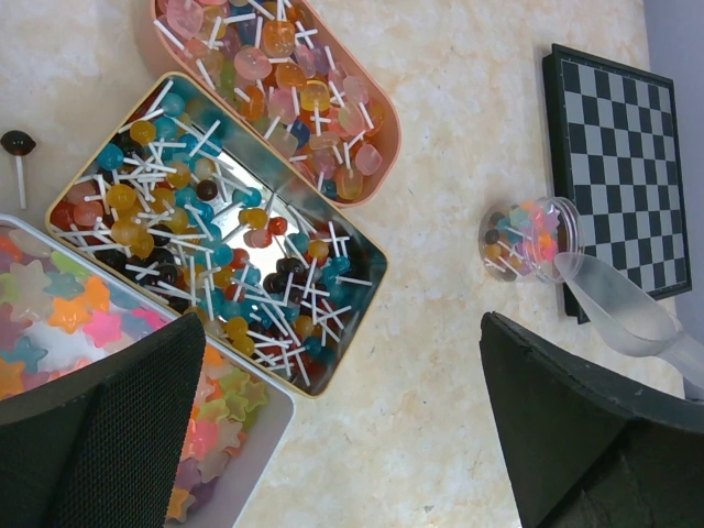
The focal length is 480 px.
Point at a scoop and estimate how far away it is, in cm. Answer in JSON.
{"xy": [640, 330], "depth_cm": 39.1}
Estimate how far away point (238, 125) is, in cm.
28.5
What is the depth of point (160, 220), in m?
0.28
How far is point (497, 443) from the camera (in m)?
0.48
